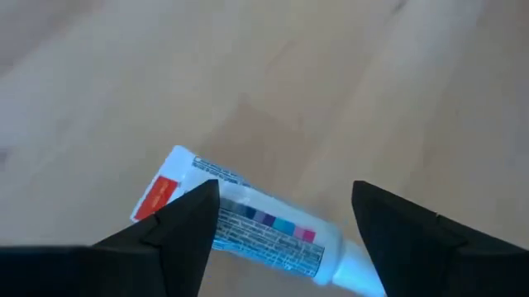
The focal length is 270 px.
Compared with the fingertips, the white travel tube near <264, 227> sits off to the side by 1.0 centimeters left.
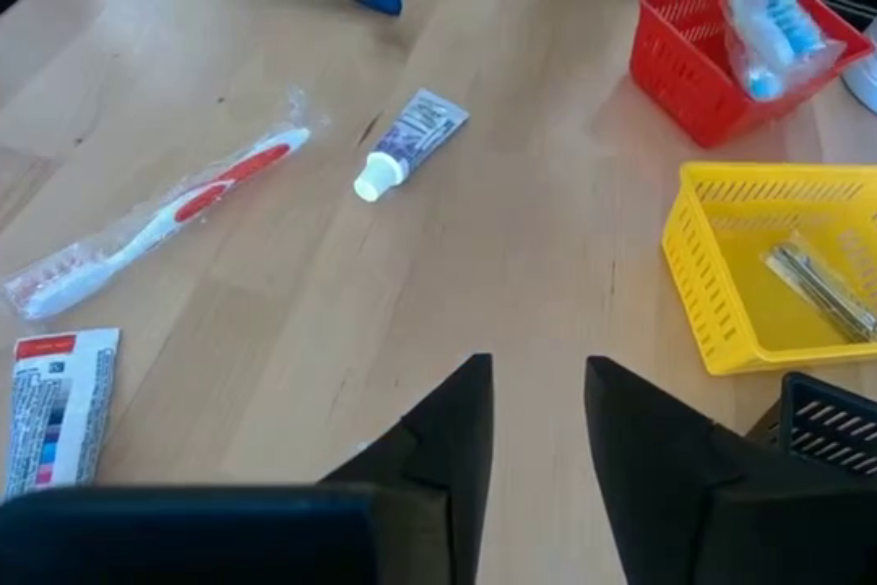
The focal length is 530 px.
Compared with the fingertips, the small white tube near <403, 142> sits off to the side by 6.3 centimeters left.
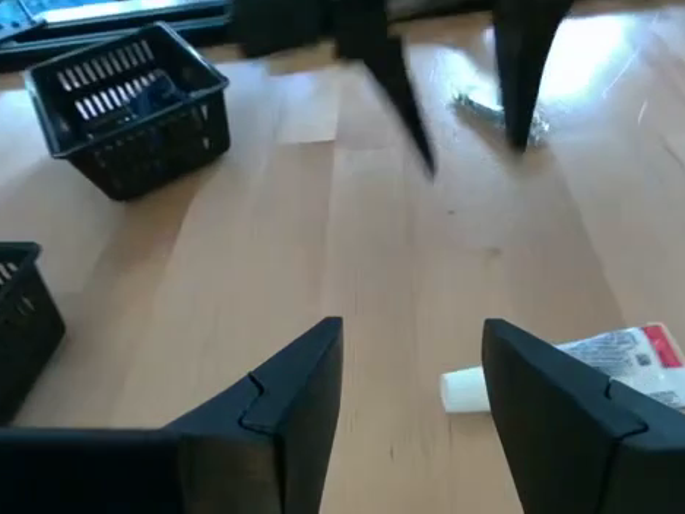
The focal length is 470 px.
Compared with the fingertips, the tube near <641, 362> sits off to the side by 10.0 centimeters right.
